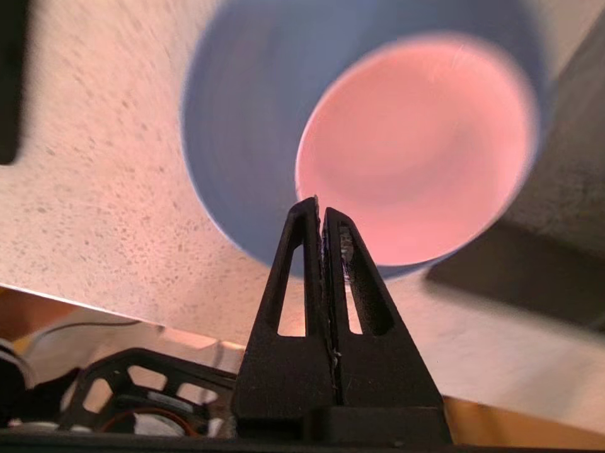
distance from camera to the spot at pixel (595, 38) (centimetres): 25
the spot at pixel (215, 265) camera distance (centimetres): 30
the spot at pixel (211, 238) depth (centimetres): 29
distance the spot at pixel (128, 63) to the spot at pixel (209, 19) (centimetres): 5
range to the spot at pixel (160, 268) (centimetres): 30
